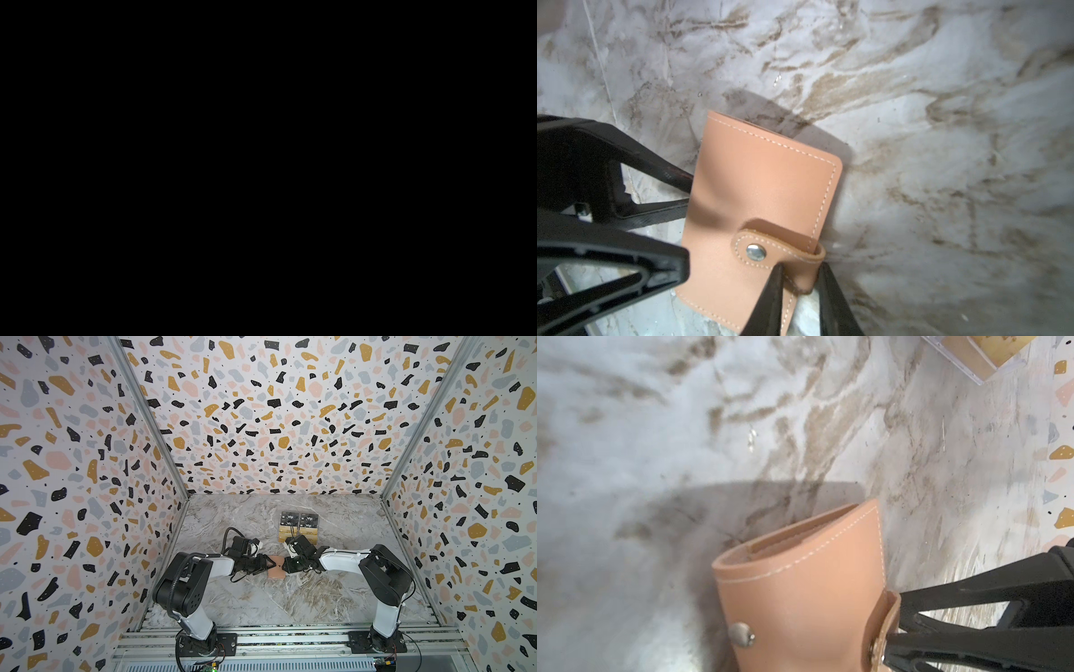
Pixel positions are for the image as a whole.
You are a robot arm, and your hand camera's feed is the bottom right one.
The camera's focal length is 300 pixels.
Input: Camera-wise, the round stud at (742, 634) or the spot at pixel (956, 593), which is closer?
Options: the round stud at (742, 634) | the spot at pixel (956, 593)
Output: the round stud at (742, 634)
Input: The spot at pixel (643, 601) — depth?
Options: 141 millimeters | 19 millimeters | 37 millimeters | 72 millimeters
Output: 72 millimeters
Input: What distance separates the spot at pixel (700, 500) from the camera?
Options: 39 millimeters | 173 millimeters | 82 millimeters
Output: 82 millimeters
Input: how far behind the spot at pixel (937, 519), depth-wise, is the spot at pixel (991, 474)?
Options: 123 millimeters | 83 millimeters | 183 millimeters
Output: 83 millimeters
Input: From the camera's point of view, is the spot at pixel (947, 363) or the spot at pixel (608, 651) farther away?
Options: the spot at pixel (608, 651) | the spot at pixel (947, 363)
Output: the spot at pixel (947, 363)
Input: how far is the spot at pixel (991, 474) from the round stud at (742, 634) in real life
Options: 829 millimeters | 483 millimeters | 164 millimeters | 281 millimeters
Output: 281 millimeters
